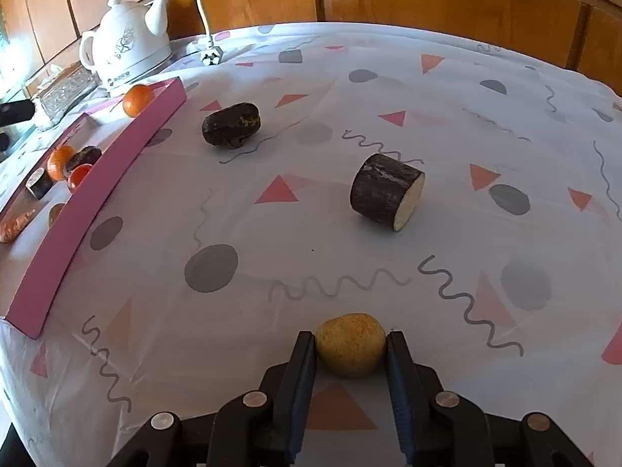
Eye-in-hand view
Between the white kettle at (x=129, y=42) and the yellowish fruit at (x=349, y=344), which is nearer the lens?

the yellowish fruit

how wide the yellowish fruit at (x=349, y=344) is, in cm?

Around 2.6 centimeters across.

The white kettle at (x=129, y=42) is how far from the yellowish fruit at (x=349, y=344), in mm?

Roughly 577 millimeters.

